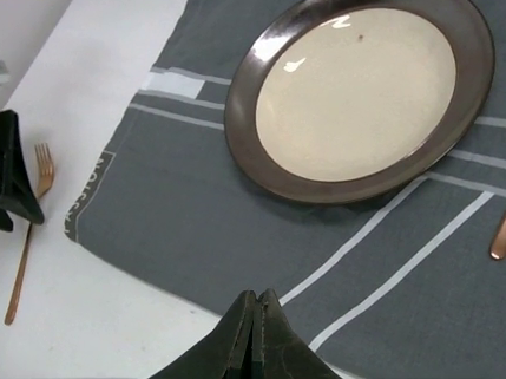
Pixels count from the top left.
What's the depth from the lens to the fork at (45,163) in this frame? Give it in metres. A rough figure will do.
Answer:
0.56 m
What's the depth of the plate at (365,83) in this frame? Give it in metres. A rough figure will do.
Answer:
0.39 m
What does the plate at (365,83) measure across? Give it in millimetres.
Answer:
218 mm
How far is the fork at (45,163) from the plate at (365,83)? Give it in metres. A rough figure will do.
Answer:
0.39 m
